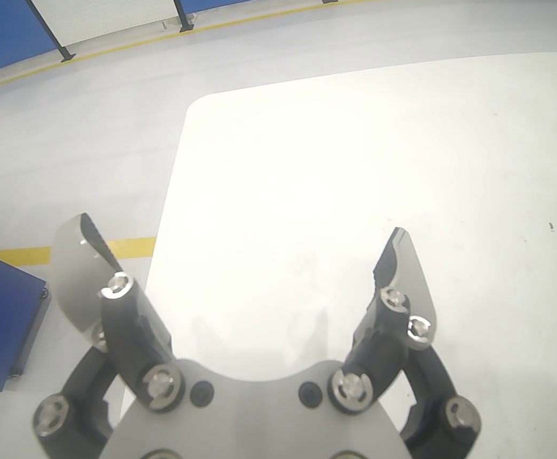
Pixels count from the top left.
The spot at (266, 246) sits 12.4 in from the camera.
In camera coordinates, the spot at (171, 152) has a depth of 59.4 in.
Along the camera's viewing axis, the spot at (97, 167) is 59.8 in out.
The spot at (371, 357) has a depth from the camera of 2.9 in.
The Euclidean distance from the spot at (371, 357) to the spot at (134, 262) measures 51.1 in.
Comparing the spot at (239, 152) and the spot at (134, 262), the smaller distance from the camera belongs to the spot at (239, 152).
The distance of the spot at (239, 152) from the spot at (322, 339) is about 11.8 in.
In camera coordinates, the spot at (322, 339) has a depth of 10.1 in.
